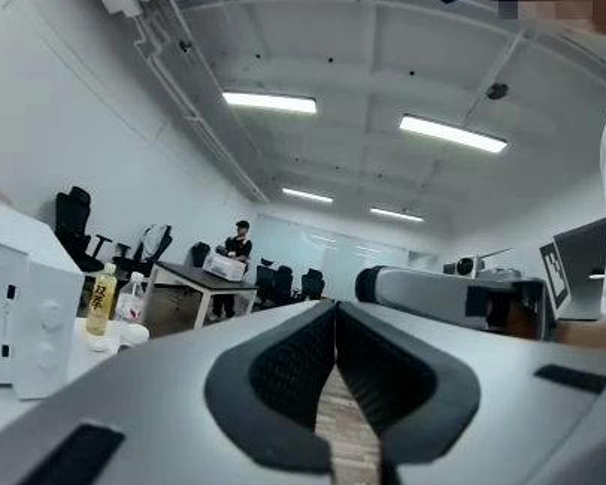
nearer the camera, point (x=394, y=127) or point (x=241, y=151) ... point (x=394, y=127)
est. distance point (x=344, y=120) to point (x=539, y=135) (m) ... 2.93
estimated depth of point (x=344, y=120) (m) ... 3.15
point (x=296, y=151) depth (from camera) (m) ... 4.69
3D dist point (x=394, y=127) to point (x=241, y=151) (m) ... 3.23
